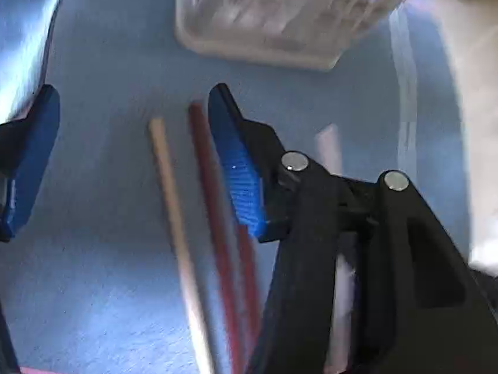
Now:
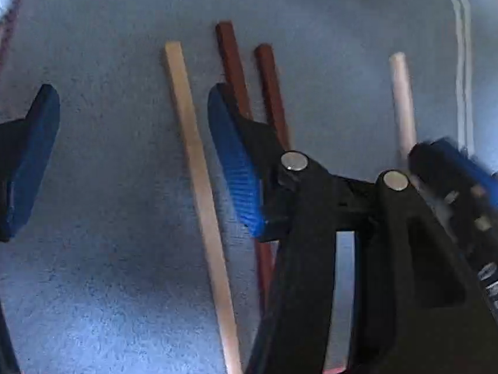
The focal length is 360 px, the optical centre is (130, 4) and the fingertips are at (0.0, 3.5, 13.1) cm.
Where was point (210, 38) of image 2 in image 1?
[184, 117]
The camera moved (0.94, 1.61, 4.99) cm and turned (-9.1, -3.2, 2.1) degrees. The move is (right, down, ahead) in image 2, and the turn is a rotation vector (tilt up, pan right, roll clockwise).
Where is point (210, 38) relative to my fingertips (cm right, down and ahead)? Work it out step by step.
Match in image 1: (184, 117)
Lens distortion: too large to triangulate
Depth ~ 15.7 cm
Right of the camera = (x - centre x) * depth / focal length = (210 - 130) * 15.7 / 360 = 3.5 cm
Down from the camera = (y - centre y) * depth / focal length = (38 - 4) * 15.7 / 360 = 1.5 cm
From the fingertips = (right, down, depth) - fingertips = (3.5, 1.5, 15.7) - (0.0, 3.5, 13.1) = (3.5, -2.0, 2.6) cm
Between the fingers? no
